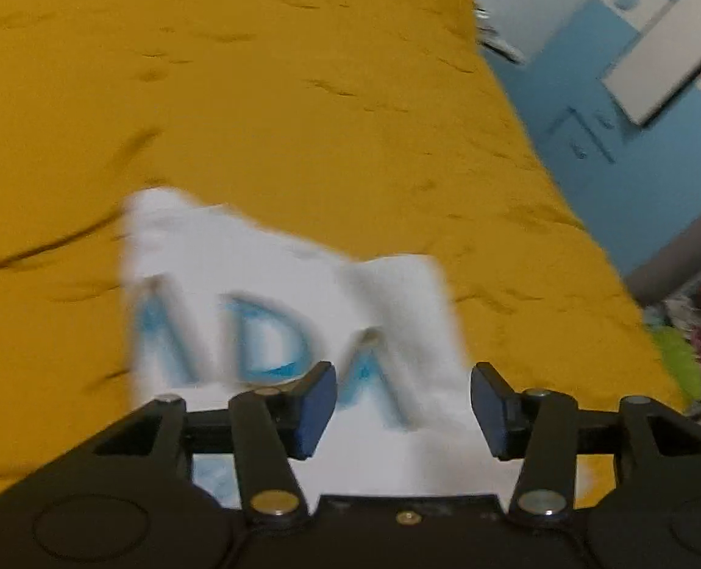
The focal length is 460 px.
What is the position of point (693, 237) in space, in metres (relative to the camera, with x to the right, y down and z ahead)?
(1.191, -0.158, 1.265)

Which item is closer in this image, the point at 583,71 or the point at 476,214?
the point at 476,214

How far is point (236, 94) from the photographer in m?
0.459

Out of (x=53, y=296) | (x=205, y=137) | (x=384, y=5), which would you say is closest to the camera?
(x=53, y=296)

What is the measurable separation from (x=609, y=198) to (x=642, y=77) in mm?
514

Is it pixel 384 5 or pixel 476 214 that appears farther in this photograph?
pixel 384 5

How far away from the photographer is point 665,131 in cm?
128.4

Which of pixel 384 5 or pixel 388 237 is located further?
pixel 384 5

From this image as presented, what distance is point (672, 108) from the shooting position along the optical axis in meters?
1.252

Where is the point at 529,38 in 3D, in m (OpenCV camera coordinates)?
(0.793, -1.136, 1.760)

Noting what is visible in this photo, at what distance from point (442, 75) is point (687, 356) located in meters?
1.342

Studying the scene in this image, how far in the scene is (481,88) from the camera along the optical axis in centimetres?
90.3

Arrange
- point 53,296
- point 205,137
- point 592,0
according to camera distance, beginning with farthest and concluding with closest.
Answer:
point 592,0 → point 205,137 → point 53,296

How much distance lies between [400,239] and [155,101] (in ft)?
0.925

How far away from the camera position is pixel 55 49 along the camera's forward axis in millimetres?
362

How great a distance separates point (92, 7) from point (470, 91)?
2.344ft

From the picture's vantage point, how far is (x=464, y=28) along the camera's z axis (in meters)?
1.152

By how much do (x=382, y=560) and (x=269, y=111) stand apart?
0.482 m

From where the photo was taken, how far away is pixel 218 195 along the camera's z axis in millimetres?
368

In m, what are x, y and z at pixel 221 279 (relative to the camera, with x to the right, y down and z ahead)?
(-0.091, -0.003, 0.313)

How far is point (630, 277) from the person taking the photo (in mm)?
1449

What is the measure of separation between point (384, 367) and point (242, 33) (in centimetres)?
49.0

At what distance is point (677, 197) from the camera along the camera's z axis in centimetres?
126.5
